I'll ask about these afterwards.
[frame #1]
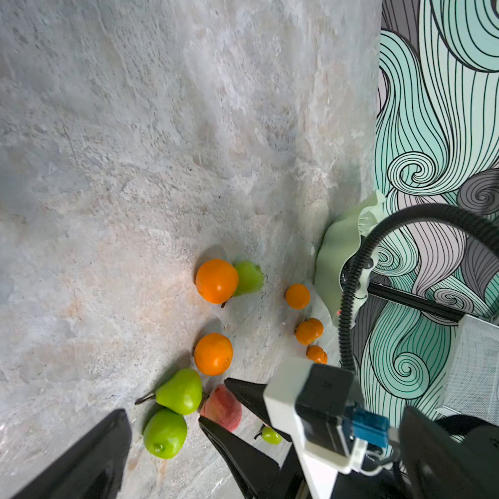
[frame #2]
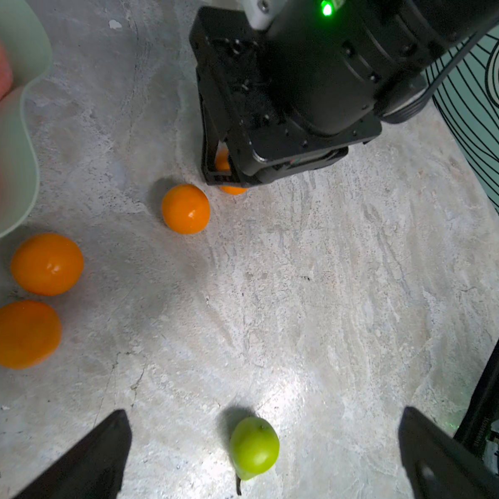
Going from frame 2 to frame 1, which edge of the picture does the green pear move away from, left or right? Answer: Right.
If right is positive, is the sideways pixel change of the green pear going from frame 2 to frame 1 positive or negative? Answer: Negative.
